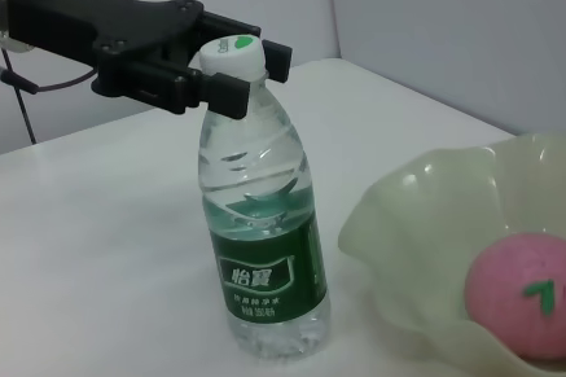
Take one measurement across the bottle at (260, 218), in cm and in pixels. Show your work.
Physical span ≈ 18.1 cm
Edge pixels: (232, 36), (283, 357)
Span in pixels = sqrt((283 - 232)^2 + (357 - 36)^2) = 325 px
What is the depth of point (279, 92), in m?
0.833
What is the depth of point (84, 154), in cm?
76.0
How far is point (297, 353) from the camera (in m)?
0.439
